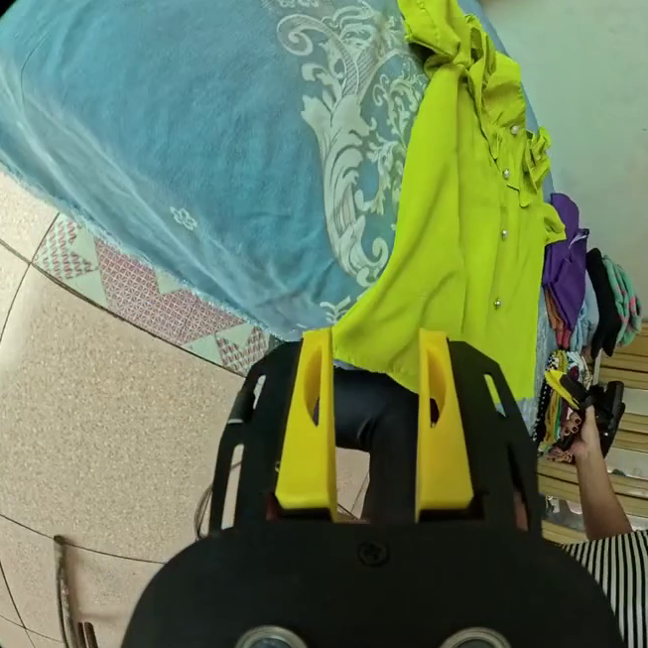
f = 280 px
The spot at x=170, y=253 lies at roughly 0.28 meters from the camera.
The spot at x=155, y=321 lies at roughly 0.56 meters from the camera.
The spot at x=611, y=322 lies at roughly 0.65 meters from the camera.
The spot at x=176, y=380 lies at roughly 0.59 meters from the camera.
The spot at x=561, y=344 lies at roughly 0.87 meters from the camera.
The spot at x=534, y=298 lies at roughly 0.54 meters from the camera.
